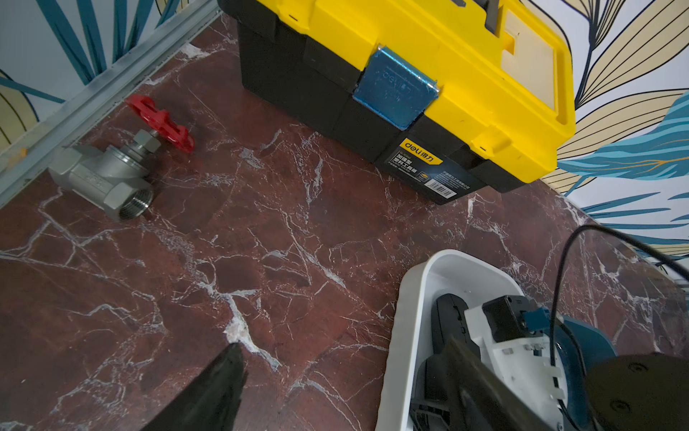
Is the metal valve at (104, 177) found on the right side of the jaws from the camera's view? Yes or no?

No

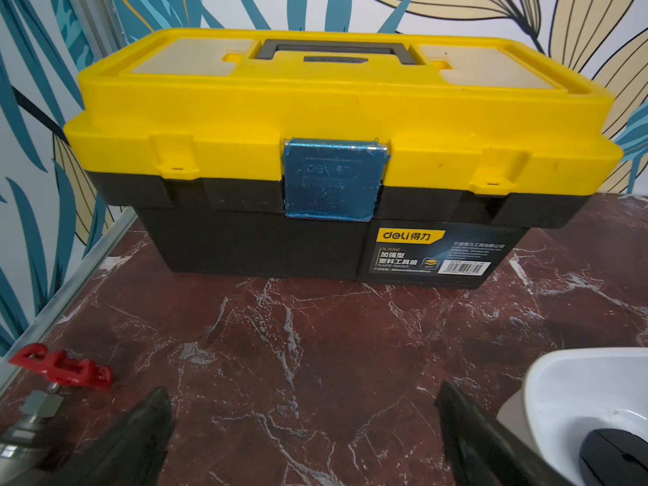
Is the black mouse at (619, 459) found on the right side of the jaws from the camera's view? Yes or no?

Yes

